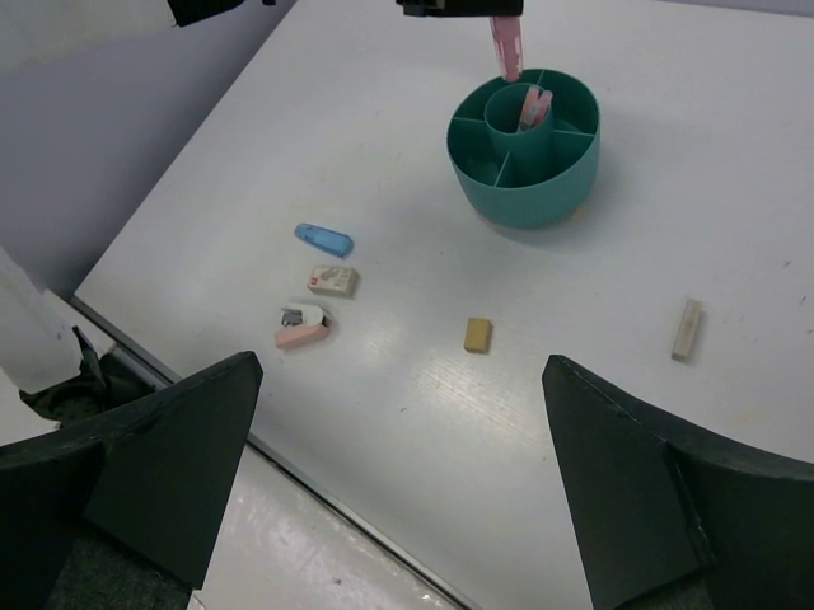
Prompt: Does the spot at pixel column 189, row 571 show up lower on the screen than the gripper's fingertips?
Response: Yes.

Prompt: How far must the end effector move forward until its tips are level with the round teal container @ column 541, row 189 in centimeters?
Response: Moving straight along its axis, the tool tip reaches the level of the round teal container after 29.4cm.

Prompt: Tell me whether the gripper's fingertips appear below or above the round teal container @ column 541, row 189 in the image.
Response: In the image, the gripper's fingertips are below the round teal container @ column 541, row 189.

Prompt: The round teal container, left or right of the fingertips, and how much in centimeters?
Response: Laterally, the round teal container lies away from the gripper tips by 11.7cm to the right.

